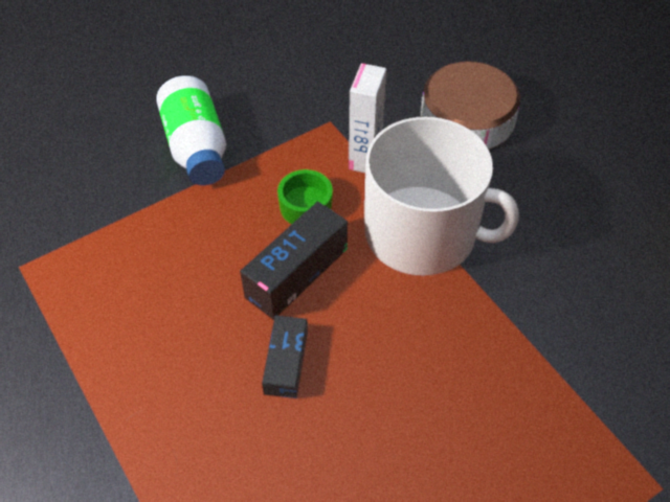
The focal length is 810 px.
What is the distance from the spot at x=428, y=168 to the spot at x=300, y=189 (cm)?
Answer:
approx. 10.8 centimetres
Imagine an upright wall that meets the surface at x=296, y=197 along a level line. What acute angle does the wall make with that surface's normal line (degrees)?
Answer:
approx. 0°
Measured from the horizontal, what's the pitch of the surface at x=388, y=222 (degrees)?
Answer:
approx. 89°
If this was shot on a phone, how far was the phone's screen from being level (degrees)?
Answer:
approx. 36°
